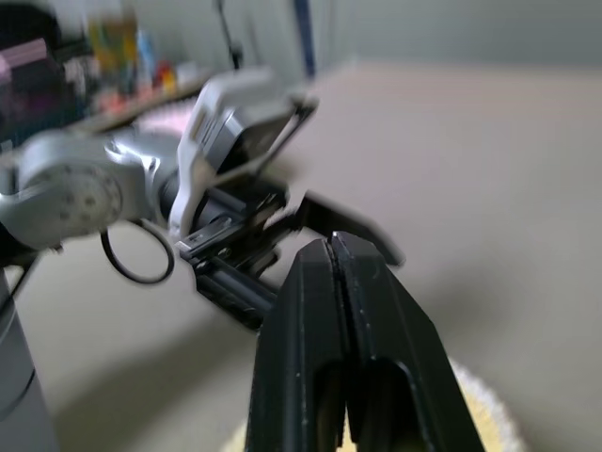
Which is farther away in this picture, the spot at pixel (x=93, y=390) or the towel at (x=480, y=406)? The spot at pixel (x=93, y=390).
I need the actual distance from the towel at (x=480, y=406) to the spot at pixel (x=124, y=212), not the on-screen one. About 0.247 meters.
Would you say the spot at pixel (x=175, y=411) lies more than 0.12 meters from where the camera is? Yes.
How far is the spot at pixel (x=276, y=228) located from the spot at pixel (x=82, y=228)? About 0.127 meters.
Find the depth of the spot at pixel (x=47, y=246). About 0.233 meters.
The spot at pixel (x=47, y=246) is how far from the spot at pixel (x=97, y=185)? About 0.051 meters.
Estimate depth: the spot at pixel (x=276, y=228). About 0.222 meters.
